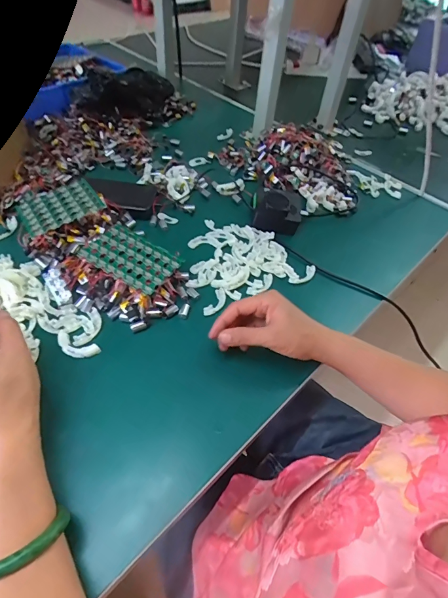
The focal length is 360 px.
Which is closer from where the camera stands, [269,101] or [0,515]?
[0,515]

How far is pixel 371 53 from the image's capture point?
1.160m

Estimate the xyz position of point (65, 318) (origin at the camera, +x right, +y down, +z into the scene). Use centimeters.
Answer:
(-20.5, 2.5, 46.9)

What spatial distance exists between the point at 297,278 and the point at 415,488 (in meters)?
0.337

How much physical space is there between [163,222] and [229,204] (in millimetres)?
127

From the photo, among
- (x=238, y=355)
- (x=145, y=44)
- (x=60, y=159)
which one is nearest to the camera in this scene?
(x=238, y=355)

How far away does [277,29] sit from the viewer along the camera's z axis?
2.160 ft

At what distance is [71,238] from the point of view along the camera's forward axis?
21.19 inches

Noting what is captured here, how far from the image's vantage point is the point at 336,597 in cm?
20.0

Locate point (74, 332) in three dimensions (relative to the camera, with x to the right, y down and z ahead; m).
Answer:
(-0.187, 0.042, 0.455)

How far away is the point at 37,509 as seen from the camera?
11.84 inches

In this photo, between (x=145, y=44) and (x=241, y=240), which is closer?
(x=241, y=240)

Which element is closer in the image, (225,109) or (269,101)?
(269,101)

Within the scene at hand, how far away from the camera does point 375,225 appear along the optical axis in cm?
67.2

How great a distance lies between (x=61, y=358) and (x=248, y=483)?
11.15 inches

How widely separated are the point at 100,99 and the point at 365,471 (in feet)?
2.869

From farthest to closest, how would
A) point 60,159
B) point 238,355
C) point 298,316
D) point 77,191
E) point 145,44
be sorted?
point 145,44
point 60,159
point 77,191
point 238,355
point 298,316

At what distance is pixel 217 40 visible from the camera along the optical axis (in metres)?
1.312

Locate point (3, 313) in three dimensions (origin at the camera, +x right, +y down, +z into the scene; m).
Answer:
(-0.226, 0.014, 0.372)

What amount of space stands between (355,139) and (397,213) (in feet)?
0.919

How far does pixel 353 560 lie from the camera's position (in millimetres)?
212

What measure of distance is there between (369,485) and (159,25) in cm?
108.3

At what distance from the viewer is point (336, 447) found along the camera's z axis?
1.637ft
